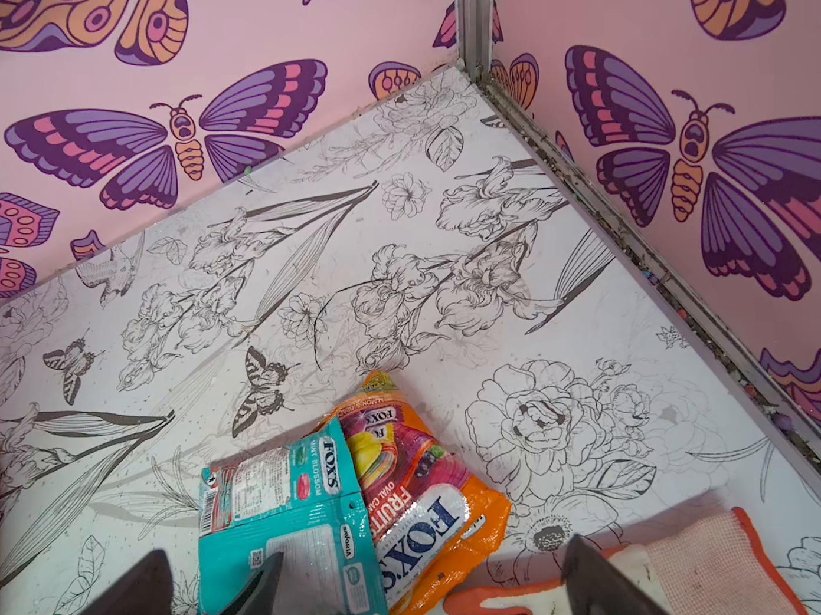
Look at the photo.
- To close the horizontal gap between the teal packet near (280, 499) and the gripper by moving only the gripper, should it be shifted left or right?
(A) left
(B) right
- (A) left
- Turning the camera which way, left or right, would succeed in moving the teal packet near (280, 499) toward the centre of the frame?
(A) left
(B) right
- (A) left
